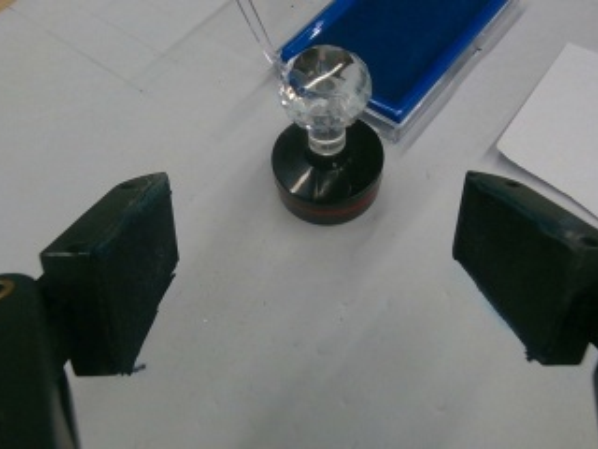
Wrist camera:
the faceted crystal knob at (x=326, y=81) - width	3.1 centimetres.
